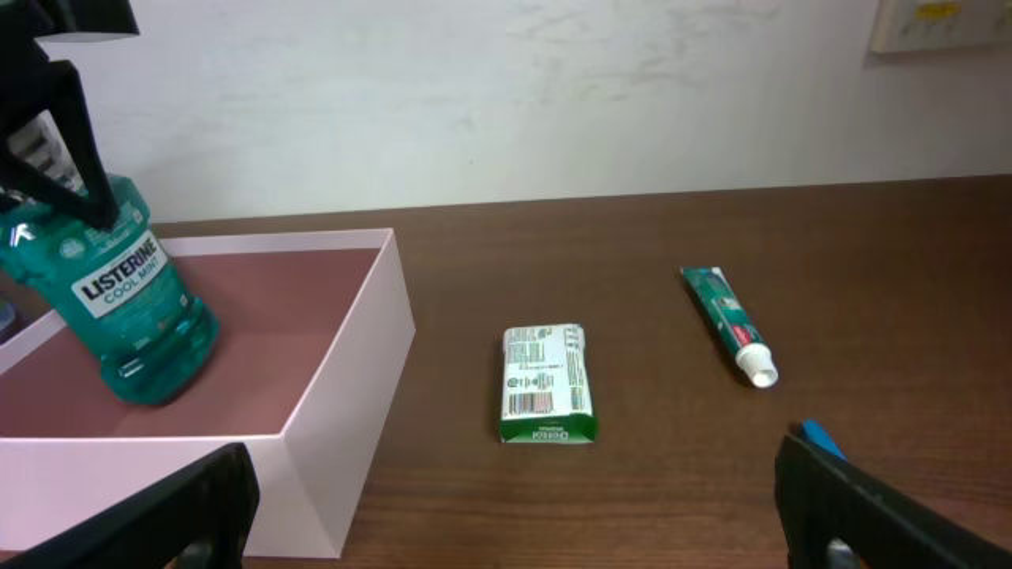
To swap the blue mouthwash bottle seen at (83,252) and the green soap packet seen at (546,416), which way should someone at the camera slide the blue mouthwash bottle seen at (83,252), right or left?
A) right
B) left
A) right

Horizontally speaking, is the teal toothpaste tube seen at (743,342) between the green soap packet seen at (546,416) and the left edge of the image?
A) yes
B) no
B) no

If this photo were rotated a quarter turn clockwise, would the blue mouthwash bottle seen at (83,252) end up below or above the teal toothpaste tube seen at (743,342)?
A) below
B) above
B) above

